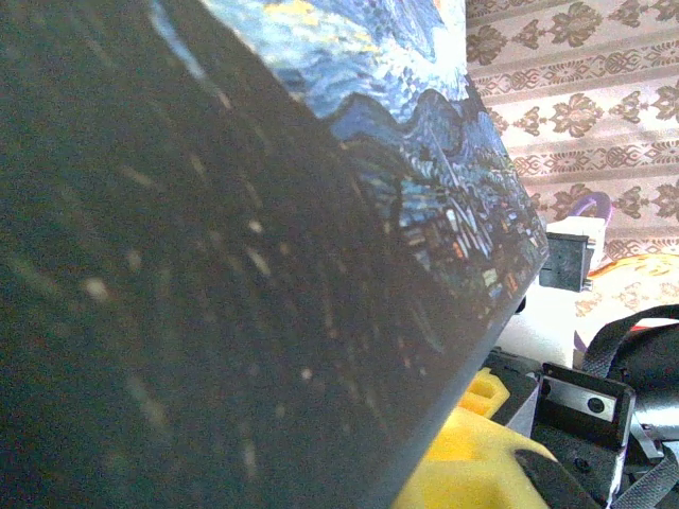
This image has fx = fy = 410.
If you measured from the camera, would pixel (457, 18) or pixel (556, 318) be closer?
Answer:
Should be pixel (556, 318).
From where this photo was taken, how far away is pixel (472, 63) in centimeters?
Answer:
Roughly 71.3 centimetres from the viewpoint.
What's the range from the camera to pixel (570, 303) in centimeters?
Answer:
Depth: 17.3 centimetres.
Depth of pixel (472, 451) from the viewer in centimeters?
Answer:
I'd say 7.1 centimetres.
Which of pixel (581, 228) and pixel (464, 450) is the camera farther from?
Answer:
Pixel (581, 228) is the farther one.
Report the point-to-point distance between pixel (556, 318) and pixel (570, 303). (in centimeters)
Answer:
I get 0.9 centimetres.
